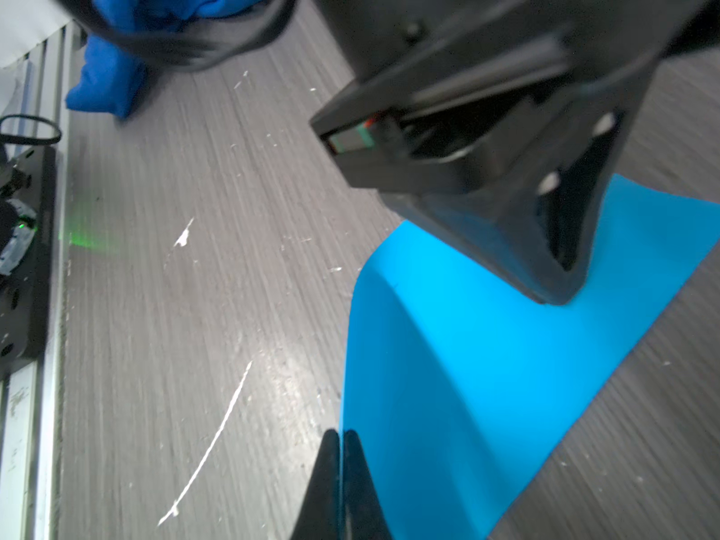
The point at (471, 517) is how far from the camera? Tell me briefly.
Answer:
Its depth is about 10.8 cm.
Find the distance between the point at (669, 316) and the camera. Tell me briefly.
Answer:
11.3 cm.
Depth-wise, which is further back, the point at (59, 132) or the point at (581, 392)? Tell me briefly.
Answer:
The point at (59, 132), I'd say.
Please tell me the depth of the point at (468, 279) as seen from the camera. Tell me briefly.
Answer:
13.3 cm or so.
